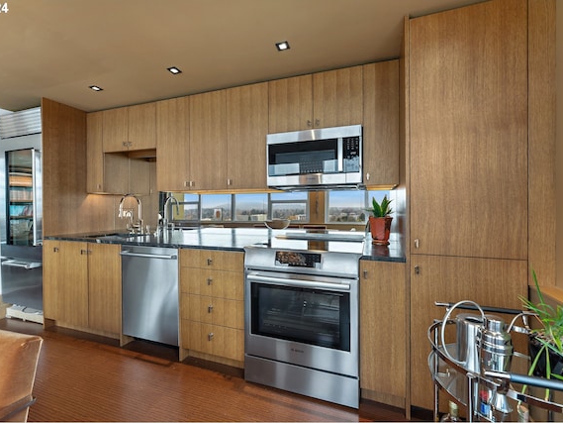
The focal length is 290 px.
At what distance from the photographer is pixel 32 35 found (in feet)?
6.42

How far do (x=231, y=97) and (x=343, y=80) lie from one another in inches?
43.5

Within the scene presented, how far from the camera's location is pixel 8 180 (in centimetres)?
335

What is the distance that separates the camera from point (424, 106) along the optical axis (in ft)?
5.70

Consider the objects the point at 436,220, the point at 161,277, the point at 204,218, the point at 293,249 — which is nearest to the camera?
the point at 436,220

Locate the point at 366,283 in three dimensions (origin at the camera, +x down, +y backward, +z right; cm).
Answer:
(47, -187, 55)

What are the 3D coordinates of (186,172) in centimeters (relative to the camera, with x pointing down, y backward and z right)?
(-41, -304, -101)

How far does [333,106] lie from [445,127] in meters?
0.99

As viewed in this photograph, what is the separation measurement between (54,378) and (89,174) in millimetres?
2270

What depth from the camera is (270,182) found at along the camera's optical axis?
103 inches

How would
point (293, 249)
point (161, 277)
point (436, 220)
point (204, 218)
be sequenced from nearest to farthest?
point (436, 220) < point (293, 249) < point (161, 277) < point (204, 218)

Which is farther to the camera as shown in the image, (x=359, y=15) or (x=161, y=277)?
(x=161, y=277)

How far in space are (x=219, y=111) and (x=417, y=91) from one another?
1.86 meters

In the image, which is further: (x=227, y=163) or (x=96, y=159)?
(x=96, y=159)

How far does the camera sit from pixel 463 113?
166 centimetres

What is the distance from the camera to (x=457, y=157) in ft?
5.48

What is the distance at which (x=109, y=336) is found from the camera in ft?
9.51

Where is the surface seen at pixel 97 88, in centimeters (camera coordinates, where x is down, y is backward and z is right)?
(-122, -283, -183)

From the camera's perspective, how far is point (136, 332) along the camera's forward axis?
262 centimetres

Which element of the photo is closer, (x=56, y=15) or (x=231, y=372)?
(x=56, y=15)

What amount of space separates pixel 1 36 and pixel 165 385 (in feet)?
8.86

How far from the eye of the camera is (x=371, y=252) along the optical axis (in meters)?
1.97

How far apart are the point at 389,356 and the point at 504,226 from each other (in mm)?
1020
